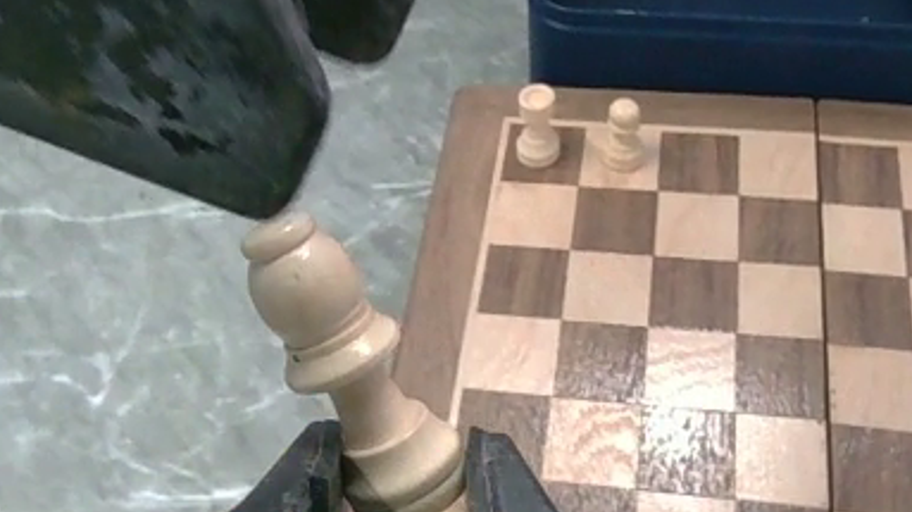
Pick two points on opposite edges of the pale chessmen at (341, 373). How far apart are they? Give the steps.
Actual span ≈ 1.2 cm
Edges: (305, 392), (396, 346)
Span in pixels = sqrt((396 - 305)^2 + (392 - 346)^2) = 102 px
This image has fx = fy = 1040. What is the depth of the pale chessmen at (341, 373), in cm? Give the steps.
Distance from the camera = focal length * actual span / span in pixels = 1040 * 1.2 / 102 = 12.2 cm
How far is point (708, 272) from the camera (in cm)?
36.5
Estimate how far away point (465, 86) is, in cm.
46.2
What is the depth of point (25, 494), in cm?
36.8
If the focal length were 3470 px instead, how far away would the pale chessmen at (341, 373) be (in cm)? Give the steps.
Distance from the camera = focal length * actual span / span in pixels = 3470 * 1.2 / 102 = 40.8 cm
